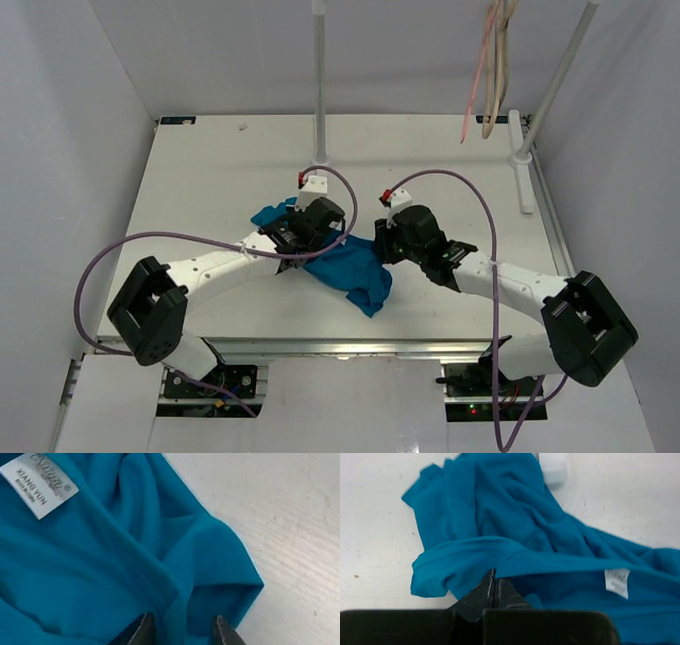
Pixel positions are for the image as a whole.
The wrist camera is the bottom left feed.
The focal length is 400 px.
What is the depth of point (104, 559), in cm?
17.1
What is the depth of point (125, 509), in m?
0.197
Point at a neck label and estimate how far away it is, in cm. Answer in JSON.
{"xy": [39, 484], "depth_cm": 16.6}
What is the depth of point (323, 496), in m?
0.216
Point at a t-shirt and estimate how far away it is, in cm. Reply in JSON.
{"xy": [46, 564], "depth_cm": 18.1}
